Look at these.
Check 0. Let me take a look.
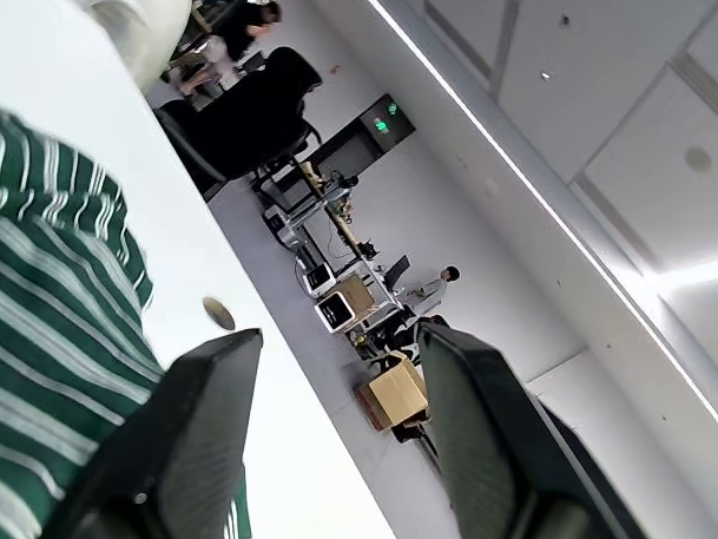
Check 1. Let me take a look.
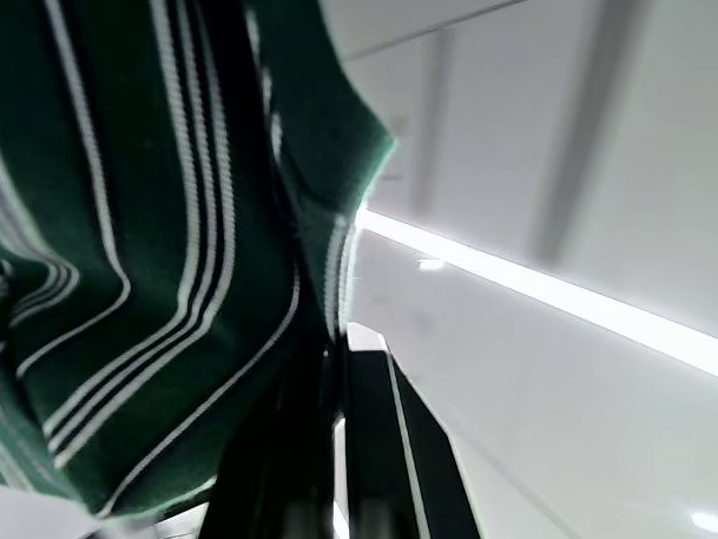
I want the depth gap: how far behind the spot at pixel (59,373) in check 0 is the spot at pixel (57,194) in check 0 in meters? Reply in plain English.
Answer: About 0.086 m.
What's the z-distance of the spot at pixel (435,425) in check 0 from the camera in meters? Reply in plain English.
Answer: About 0.086 m.
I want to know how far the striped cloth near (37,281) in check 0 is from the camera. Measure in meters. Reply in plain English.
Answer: I'd estimate 0.209 m.
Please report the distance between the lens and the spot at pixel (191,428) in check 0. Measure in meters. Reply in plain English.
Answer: It's 0.058 m away.
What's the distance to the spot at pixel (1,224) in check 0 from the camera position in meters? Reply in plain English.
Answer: Somewhere near 0.216 m.
